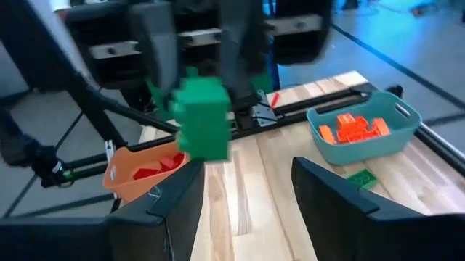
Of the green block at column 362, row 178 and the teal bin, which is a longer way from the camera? The teal bin is the farther one.
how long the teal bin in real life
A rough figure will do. Maybe 0.22 m.
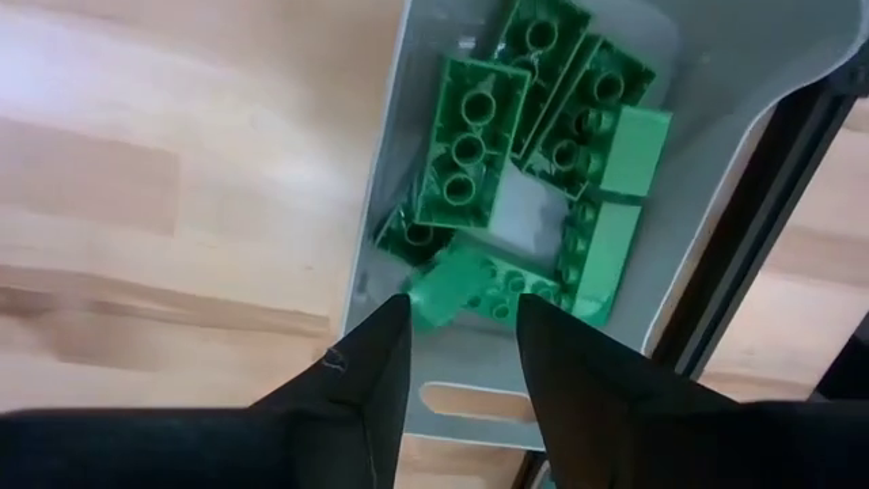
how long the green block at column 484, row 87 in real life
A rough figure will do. Maybe 0.07 m.
